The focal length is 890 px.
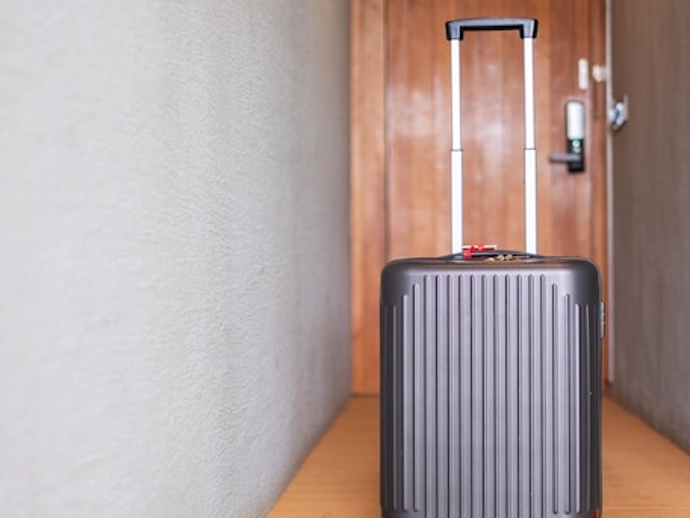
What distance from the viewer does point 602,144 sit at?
3.58 metres

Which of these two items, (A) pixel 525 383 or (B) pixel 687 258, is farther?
(B) pixel 687 258

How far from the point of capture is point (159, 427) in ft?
3.98

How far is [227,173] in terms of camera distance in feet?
5.24

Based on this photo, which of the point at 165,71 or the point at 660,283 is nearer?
the point at 165,71

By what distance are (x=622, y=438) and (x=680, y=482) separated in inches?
21.5

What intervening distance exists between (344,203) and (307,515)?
175cm

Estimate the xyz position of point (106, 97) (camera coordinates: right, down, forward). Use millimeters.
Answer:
(-270, -183, 1032)

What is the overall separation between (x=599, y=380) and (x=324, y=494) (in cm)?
79

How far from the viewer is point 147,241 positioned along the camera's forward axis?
1.17 metres

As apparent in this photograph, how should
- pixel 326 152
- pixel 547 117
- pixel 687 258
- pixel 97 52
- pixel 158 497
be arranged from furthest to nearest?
pixel 547 117, pixel 326 152, pixel 687 258, pixel 158 497, pixel 97 52

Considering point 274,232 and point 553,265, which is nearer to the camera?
point 553,265

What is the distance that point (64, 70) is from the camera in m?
0.92

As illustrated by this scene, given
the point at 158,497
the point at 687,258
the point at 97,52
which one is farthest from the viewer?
the point at 687,258

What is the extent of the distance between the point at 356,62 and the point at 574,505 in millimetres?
2554

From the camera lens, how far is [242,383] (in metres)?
1.69

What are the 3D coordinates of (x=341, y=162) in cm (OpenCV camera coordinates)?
(-1, -36, 335)

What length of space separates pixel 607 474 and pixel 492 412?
84 centimetres

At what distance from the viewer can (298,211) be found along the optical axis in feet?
7.86

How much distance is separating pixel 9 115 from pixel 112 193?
0.24 m

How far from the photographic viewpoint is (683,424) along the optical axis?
2464mm

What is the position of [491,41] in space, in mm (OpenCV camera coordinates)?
(594, -883, 3628)

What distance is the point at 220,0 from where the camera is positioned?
155cm
